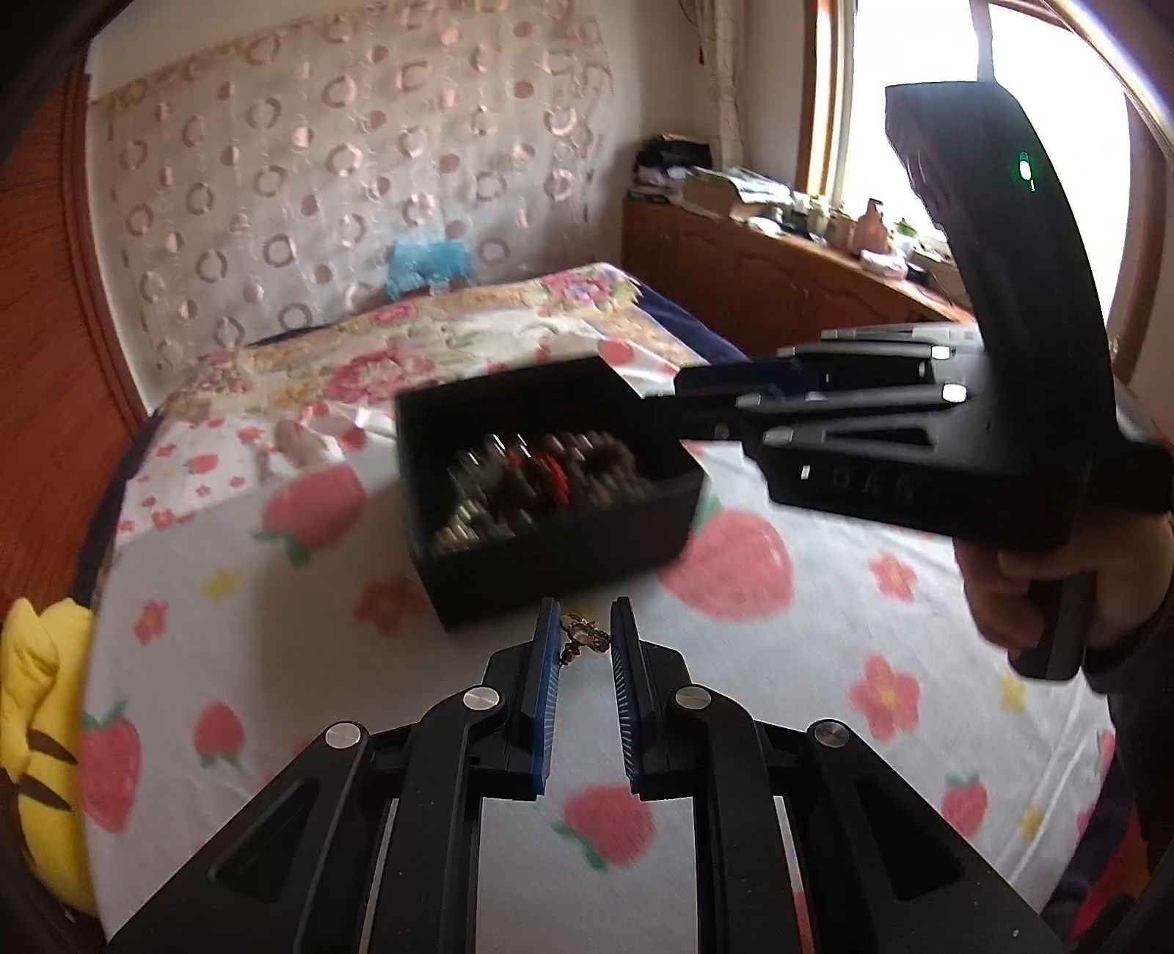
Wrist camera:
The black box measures 12.8 cm across.
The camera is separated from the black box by 18.6 cm.
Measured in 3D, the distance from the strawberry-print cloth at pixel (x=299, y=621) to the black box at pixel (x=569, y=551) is 14.5 cm.
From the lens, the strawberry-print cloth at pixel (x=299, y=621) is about 19.0 cm away.
